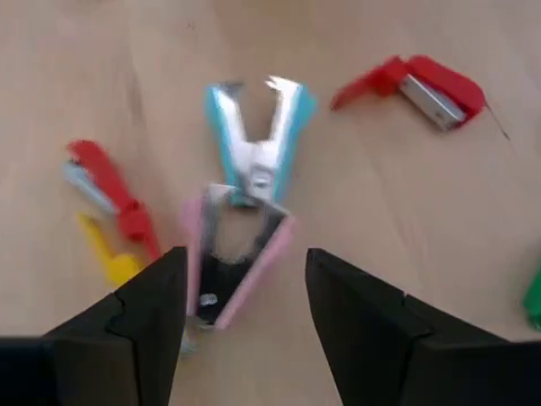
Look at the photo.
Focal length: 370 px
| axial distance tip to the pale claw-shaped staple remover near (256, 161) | 5.6 centimeters. |
